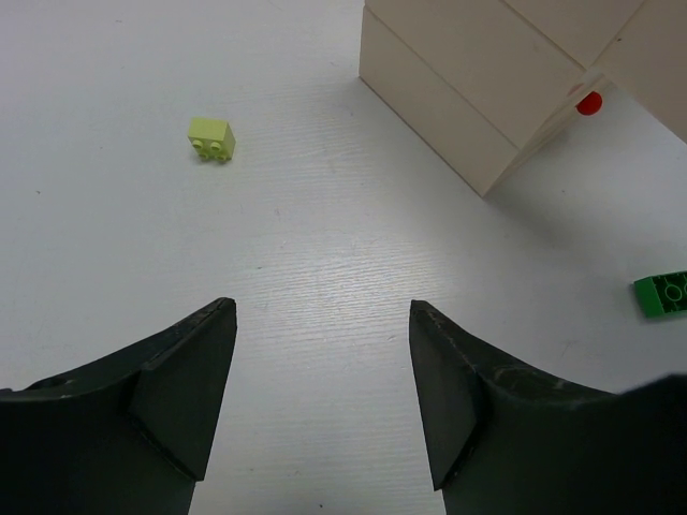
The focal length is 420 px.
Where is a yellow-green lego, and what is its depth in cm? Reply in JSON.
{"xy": [212, 140], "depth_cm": 35.5}
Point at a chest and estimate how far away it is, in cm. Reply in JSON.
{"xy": [472, 97], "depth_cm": 29.4}
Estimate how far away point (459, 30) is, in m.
0.263
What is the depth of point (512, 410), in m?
0.061
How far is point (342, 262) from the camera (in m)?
0.358
